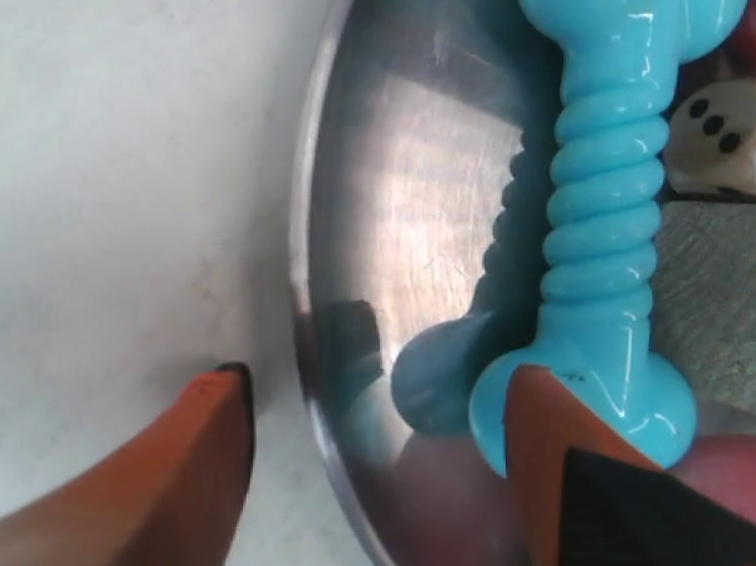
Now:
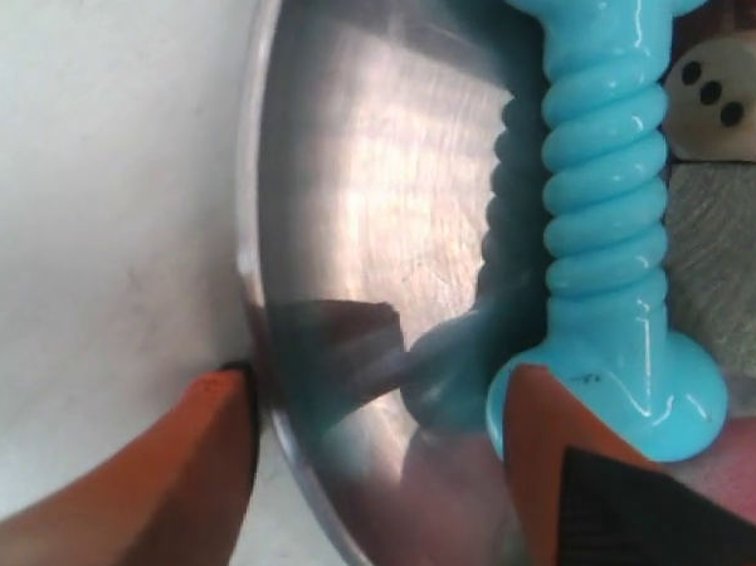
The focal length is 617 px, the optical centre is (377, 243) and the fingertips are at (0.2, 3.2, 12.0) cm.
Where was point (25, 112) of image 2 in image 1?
[119, 113]
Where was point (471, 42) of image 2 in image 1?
[499, 68]
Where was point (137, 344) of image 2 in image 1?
[206, 327]
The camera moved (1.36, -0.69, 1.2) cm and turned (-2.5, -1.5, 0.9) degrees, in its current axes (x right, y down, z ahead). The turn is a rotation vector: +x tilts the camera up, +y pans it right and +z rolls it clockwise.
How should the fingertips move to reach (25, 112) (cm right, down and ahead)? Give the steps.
In image 1: (119, 113)
Lens distortion: small
Corrected for the turn = (119, 113) rotated by (2.5, 1.5, -0.9) degrees = (133, 90)
Disparity in x = 133 - 25 = 108 px
Pixels from centre = 133 - 377 = -244 px
Depth = (focal length * move right - pixels from centre * move ahead) / disparity = (617 * 1.36 - (-244) * 1.2) / 108 = (839.12 - (-292.8)) / 108 = 1131.92 / 108 = 10.5 cm
Right of the camera = (x - centre x) * depth / focal length = (25 - 377) * 10.5 / 617 = -6.0 cm
Down from the camera = (y - centre y) * depth / focal length = (112 - 243) * 10.5 / 617 = -2.2 cm
Offset = (right, down, depth) - fingertips = (-6.0, -2.2, 10.5) - (0.2, 3.2, 12.0) = (-6.2, -5.4, -1.5) cm
Between the fingers? no
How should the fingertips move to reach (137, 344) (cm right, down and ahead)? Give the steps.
In image 1: (206, 327)
Lens distortion: small
Corrected for the turn = (206, 327) rotated by (2.5, 1.5, -0.9) degrees = (225, 302)
Disparity in x = 225 - 137 = 88 px
Pixels from centre = 225 - 377 = -152 px
Depth = (focal length * move right - pixels from centre * move ahead) / disparity = (617 * 1.36 - (-152) * 1.2) / 88 = (839.12 - (-182.4)) / 88 = 1021.52 / 88 = 11.6 cm
Right of the camera = (x - centre x) * depth / focal length = (137 - 377) * 11.6 / 617 = -4.5 cm
Down from the camera = (y - centre y) * depth / focal length = (344 - 243) * 11.6 / 617 = 1.9 cm
Offset = (right, down, depth) - fingertips = (-4.5, 1.9, 11.6) - (0.2, 3.2, 12.0) = (-4.7, -1.3, -0.4) cm
Between the fingers? maybe
